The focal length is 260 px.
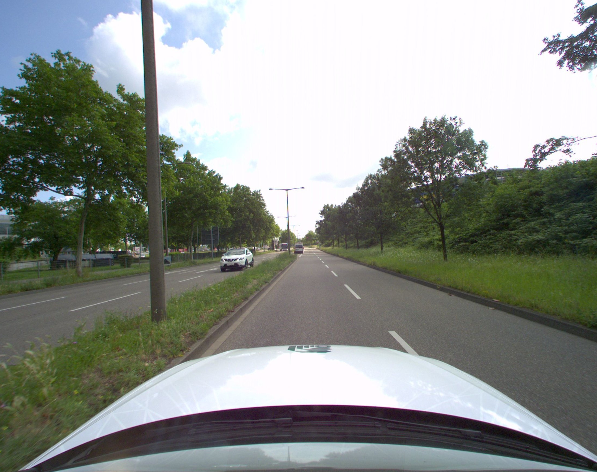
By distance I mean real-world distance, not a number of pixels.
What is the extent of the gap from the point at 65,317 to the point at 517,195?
82.4 feet

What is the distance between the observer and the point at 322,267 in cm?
1960

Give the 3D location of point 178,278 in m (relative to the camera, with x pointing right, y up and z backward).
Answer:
(-6.84, -2.43, -15.11)

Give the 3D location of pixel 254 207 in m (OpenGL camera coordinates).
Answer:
(-9.15, 5.88, -55.22)

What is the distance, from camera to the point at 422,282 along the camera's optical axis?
1025cm

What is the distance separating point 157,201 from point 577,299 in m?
21.9

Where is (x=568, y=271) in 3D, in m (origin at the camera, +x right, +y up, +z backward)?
(8.49, -1.09, -7.97)

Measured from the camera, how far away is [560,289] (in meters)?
6.35

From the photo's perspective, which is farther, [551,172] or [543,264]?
[551,172]

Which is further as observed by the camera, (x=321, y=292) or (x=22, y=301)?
(x=22, y=301)

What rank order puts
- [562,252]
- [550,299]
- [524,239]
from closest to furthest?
[550,299]
[562,252]
[524,239]

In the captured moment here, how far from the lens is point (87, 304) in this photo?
8410 mm

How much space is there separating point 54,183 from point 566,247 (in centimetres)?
2689

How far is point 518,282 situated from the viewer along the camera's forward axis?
23.6 feet

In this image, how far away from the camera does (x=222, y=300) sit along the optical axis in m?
5.83

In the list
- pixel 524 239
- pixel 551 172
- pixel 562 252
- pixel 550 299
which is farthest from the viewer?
pixel 551 172

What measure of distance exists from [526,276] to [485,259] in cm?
531

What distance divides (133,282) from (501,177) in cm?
3070

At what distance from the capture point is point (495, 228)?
1866 cm

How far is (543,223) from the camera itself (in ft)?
48.7

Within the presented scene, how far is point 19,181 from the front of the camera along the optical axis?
15953 mm

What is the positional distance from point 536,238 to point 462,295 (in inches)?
373

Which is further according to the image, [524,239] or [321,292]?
[524,239]
